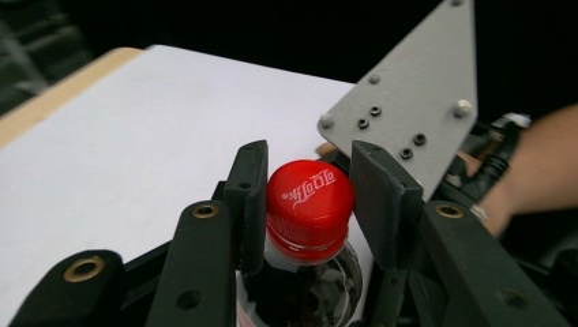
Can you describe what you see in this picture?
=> A bottle of dark drink with a red cap sits between my black gripper fingers, with a white surface behind it, a grey metal plate to the right and part of someone's arm at the right edge.
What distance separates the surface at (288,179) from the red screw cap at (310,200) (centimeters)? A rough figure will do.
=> 1
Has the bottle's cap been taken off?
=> No, it's still on.
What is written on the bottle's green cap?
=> The cap is red, not green; it has white Chinese lettering.
